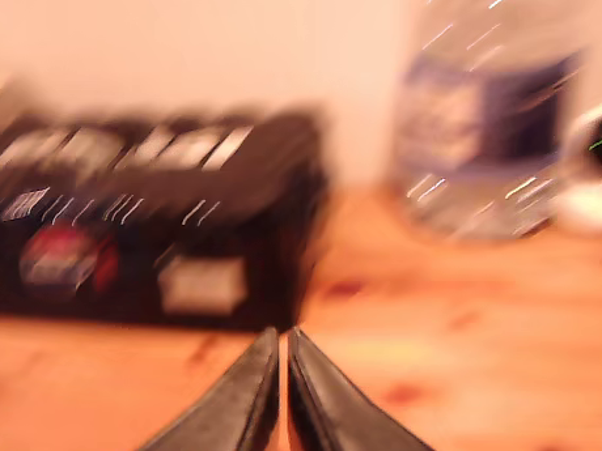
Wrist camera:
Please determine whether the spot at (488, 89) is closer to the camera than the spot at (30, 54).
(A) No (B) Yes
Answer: B
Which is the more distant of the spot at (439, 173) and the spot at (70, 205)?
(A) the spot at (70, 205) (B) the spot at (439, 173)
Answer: B
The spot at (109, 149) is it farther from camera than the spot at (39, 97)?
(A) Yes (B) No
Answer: B
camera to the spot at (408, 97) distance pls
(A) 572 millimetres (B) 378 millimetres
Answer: A
